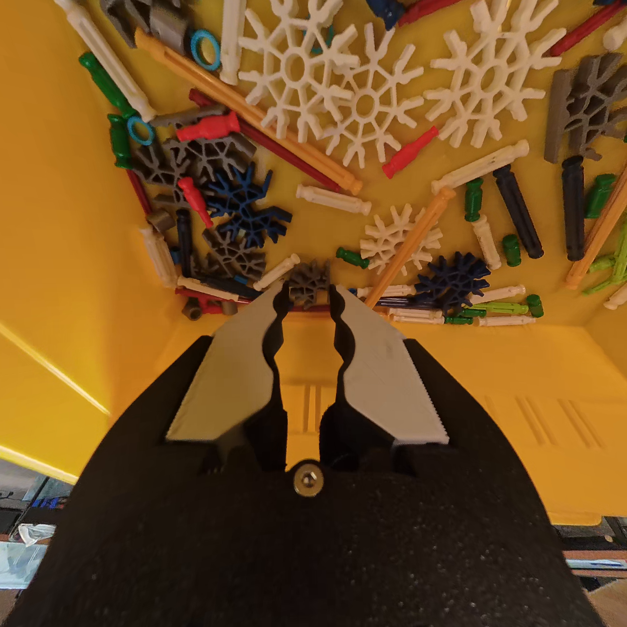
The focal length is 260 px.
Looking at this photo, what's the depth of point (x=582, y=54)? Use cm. 8.2 centimetres
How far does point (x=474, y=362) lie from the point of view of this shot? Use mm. 156 millimetres
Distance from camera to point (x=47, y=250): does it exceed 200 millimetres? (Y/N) N
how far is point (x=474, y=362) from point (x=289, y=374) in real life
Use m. 0.109 metres
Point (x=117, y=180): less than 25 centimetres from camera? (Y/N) Y
